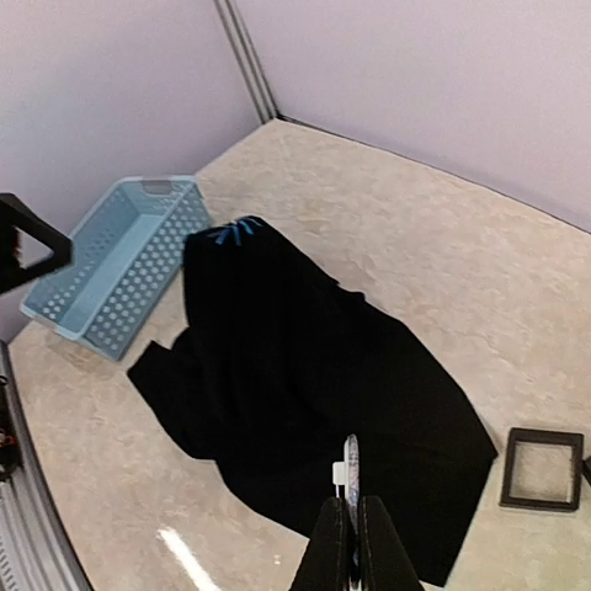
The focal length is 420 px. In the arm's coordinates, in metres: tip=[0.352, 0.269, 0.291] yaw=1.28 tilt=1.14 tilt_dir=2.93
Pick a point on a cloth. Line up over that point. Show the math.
Cloth: pixel (286, 366)
Going straight down, the gripper lands at: (402, 567)
Gap right in the picture: about -0.082 m
Gap up in the picture: about 0.162 m
Picture right, in the arm's axes = (cos(yaw), sin(yaw)) = (cos(1.28), sin(1.28)) = (0.287, 0.958)
Picture up, in the arm's axes = (-sin(yaw), cos(yaw)) = (-0.958, 0.287)
Move = gap right * picture right + gap up * picture up = -0.082 * (0.287, 0.958) + 0.162 * (-0.958, 0.287) = (-0.179, -0.032) m
Target = tip + move = (0.352, 0.269) + (-0.179, -0.032) = (0.173, 0.237) m
Distance to move = sqrt((-0.179)^2 + (-0.032)^2) = 0.182 m
Already lined up (within 0.02 m)? 0.182 >= 0.02, so no
